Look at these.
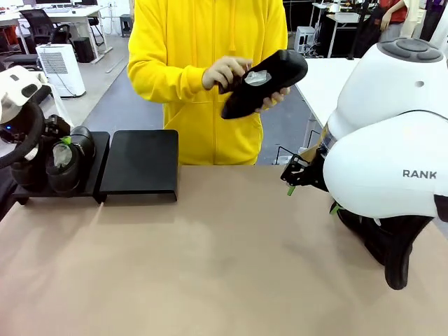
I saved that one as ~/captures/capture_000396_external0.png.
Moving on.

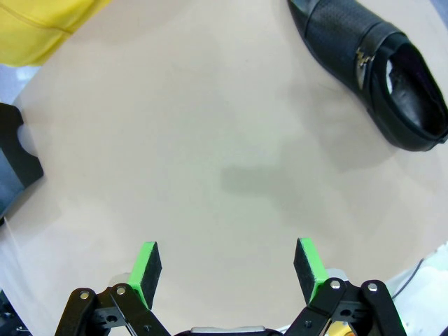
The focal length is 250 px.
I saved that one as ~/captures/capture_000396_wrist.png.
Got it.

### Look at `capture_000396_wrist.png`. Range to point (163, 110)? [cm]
33.3

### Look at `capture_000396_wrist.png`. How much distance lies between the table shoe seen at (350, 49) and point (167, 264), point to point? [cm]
37.8

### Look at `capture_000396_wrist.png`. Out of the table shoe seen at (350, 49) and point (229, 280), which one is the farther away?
point (229, 280)

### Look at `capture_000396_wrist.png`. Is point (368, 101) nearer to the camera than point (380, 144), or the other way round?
point (368, 101)

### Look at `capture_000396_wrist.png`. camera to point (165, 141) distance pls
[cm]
33.8

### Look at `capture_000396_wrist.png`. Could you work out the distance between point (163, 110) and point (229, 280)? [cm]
26.1

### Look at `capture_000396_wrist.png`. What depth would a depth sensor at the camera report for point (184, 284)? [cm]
36.7

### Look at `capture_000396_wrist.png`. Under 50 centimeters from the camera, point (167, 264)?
Yes

